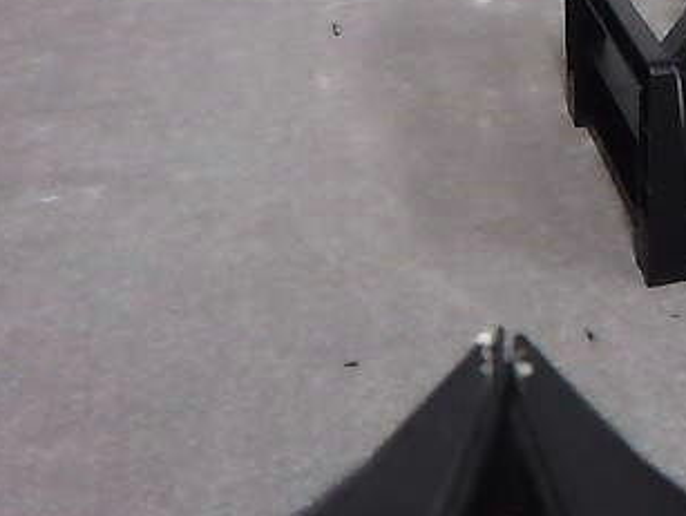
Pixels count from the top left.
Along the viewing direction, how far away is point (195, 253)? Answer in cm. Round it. 37 centimeters.
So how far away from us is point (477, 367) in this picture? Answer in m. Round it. I'd estimate 0.12 meters.
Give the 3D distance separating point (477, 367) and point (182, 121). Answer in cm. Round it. I'd say 35 centimeters.
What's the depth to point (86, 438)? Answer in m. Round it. About 0.31 meters from the camera.
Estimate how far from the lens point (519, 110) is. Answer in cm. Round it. 42 centimeters from the camera.
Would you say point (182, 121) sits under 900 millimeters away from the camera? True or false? true
